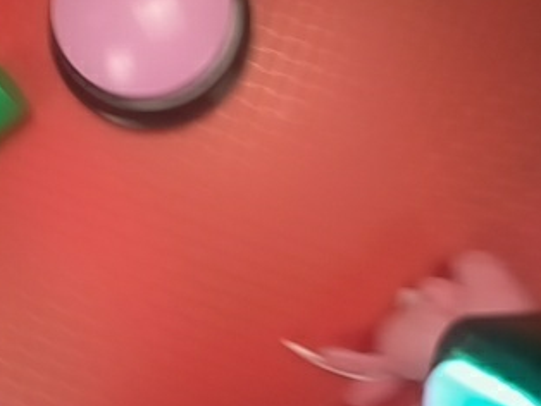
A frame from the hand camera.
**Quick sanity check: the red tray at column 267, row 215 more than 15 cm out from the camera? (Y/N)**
Y

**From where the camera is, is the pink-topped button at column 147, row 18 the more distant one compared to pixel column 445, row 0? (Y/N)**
N

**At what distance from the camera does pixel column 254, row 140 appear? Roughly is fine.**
The depth of pixel column 254, row 140 is 26 cm.

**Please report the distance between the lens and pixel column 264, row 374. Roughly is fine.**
Measured from the camera, pixel column 264, row 374 is 26 cm away.

